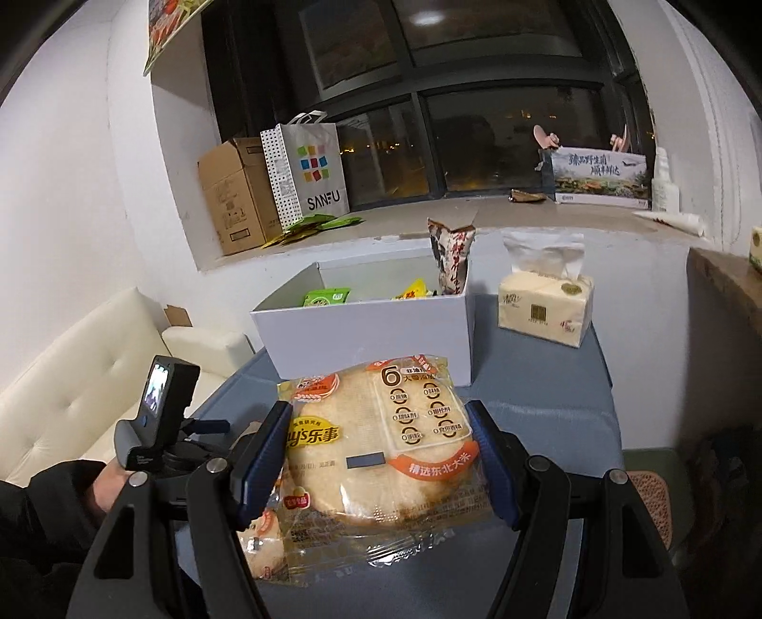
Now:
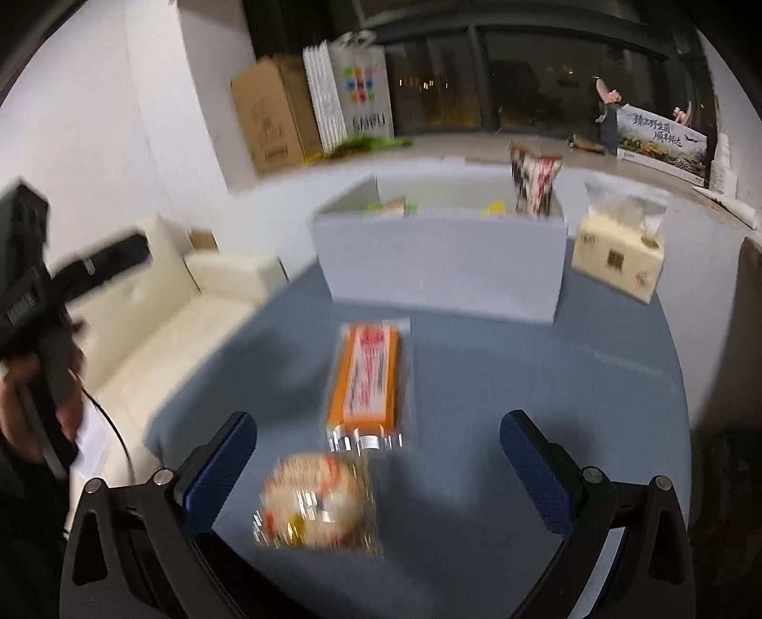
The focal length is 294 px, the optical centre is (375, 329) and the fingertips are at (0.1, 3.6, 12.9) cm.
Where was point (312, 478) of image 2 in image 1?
[251, 524]
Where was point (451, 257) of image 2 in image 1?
[369, 338]
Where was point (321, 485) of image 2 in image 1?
[258, 530]
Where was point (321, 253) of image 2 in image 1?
[265, 341]
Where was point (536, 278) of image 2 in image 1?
[445, 348]
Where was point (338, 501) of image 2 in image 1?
[270, 542]
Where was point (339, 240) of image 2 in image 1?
[278, 330]
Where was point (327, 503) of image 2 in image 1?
[262, 543]
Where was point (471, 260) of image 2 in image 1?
[386, 340]
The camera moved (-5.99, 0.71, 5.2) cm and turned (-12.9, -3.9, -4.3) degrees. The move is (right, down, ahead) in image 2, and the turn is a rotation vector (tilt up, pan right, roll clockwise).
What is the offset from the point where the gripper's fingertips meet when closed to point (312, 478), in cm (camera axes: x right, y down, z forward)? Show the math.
Match in image 1: (251, 524)
Lens distortion: too large to triangulate
Estimated depth ≈ 18.8 cm
Right of the camera ≈ -4.5 cm
Down from the camera ≈ 10.7 cm
From the fingertips = (right, down, depth) − fingertips = (-4.5, 10.7, 18.8) − (0.1, 3.6, 12.9) = (-4.6, 7.1, 5.9) cm
Is that point where the fingertips would close? no
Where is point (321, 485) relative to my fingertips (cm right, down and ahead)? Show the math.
Match in image 1: (258, 530)
Lens distortion: too large to triangulate
Estimated depth ≈ 18.4 cm
Right of the camera ≈ -3.8 cm
Down from the camera ≈ 11.1 cm
From the fingertips = (right, down, depth) − fingertips = (-3.8, 11.1, 18.4) − (0.1, 3.6, 12.9) = (-3.9, 7.5, 5.5) cm
Is that point where the fingertips would close? no
